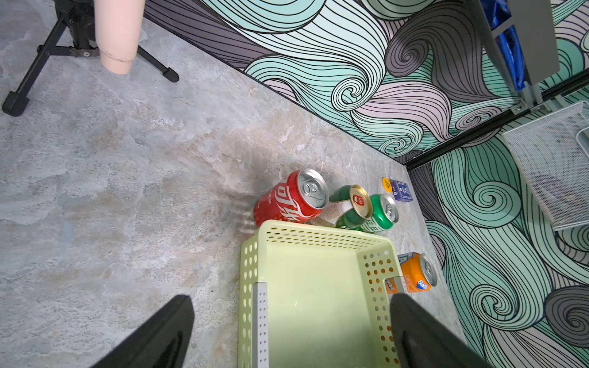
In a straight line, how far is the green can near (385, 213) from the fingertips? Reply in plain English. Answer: From the fingertips, the distance to the green can near (385, 213) comes to 31.4 centimetres.
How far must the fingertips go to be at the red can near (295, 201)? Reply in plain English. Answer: From the fingertips, the distance to the red can near (295, 201) comes to 16.6 centimetres.
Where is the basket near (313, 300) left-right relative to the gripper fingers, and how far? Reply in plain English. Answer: The sideways correction needed to align the end effector with the basket near (313, 300) is 3.8 centimetres to the right.
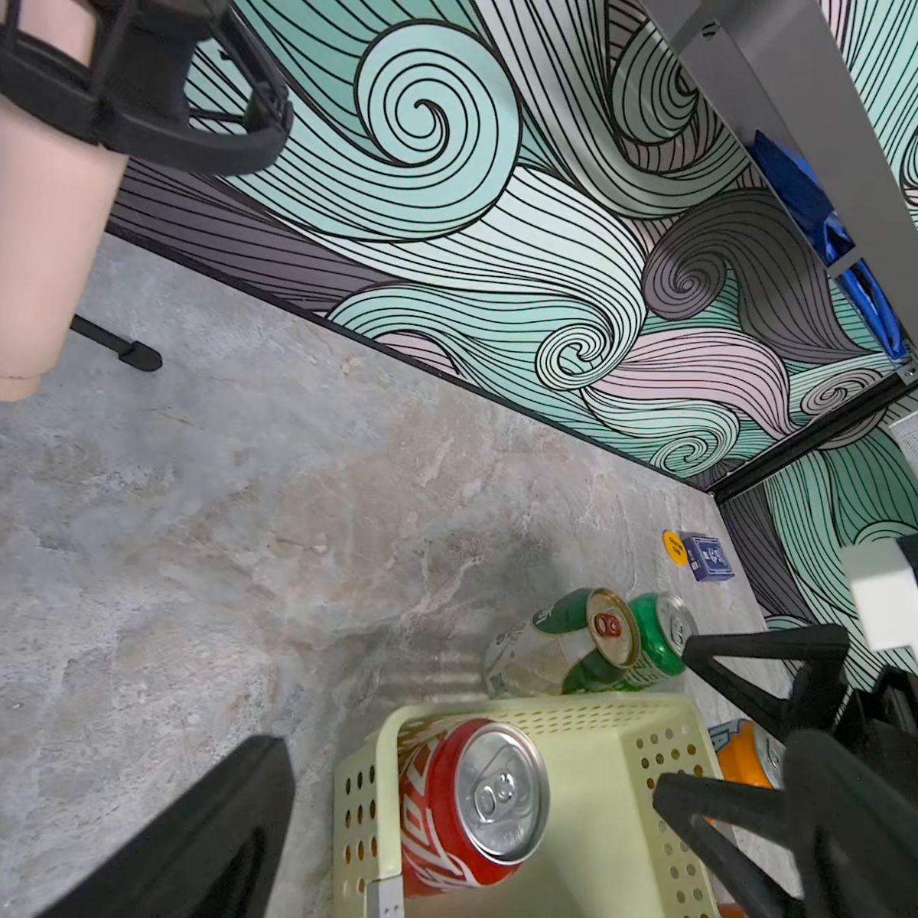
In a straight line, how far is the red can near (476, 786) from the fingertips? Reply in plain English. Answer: From the fingertips, the distance to the red can near (476, 786) comes to 16.3 centimetres.
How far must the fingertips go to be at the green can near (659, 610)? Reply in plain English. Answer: From the fingertips, the distance to the green can near (659, 610) comes to 33.6 centimetres.
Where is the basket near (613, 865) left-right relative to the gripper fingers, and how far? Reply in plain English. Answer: The sideways correction needed to align the end effector with the basket near (613, 865) is 6.1 centimetres to the right.
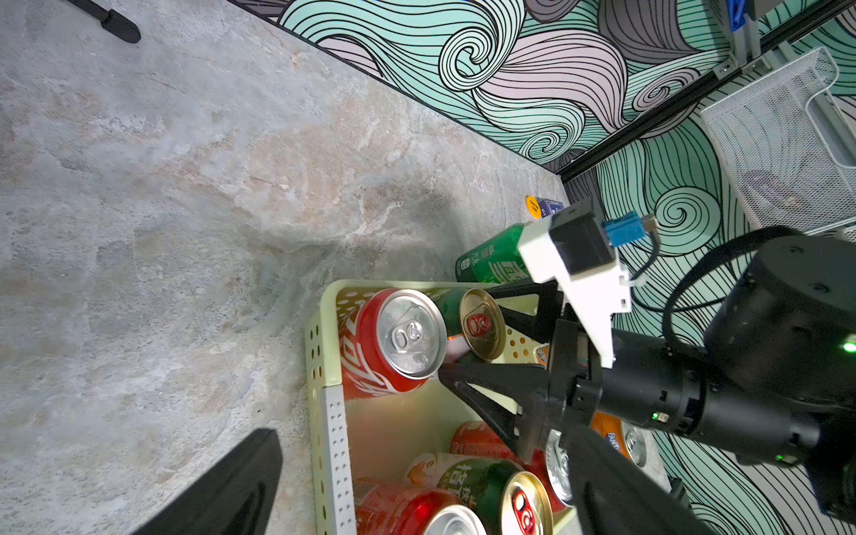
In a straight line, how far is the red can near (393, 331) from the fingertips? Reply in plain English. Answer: From the fingertips, the distance to the red can near (393, 331) comes to 9.2 centimetres.
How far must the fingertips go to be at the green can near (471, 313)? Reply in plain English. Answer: From the fingertips, the distance to the green can near (471, 313) comes to 14.1 centimetres.
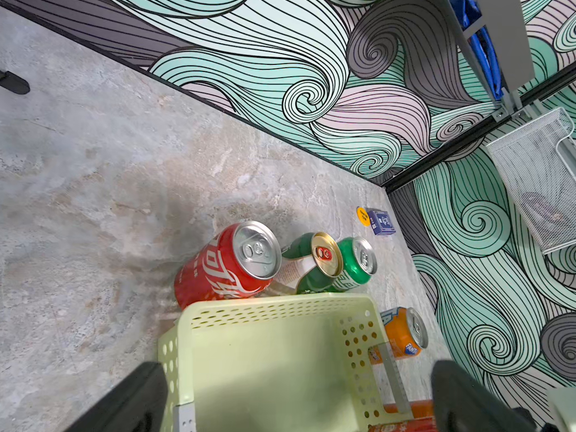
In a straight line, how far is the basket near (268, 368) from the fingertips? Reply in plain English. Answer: From the fingertips, the distance to the basket near (268, 368) comes to 27.1 centimetres.
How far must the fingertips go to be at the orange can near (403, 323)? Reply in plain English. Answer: From the fingertips, the distance to the orange can near (403, 323) comes to 34.0 centimetres.
